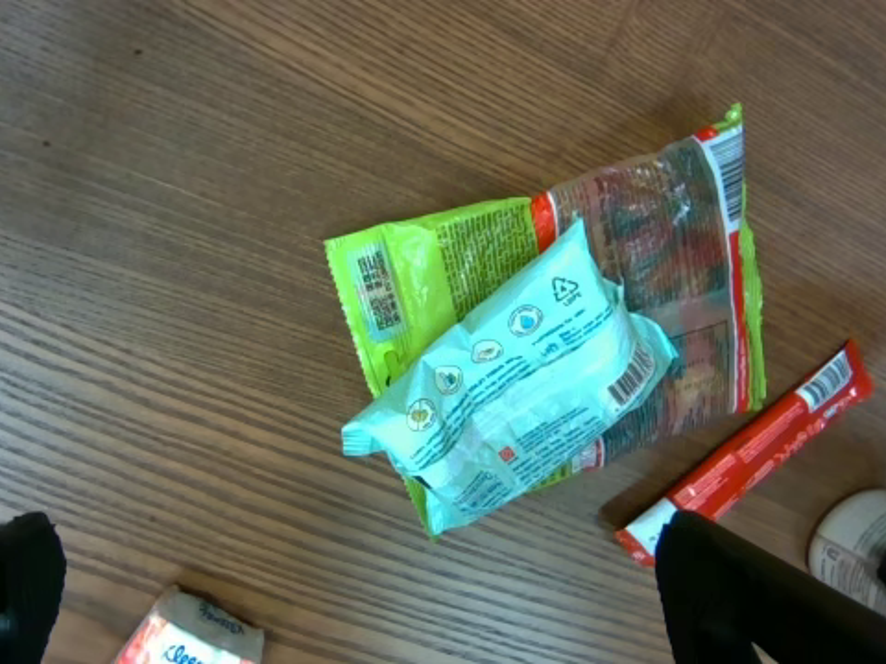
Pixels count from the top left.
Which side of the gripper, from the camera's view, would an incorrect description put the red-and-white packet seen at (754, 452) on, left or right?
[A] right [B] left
[B] left
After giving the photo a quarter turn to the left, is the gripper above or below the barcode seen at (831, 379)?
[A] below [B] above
[A] below
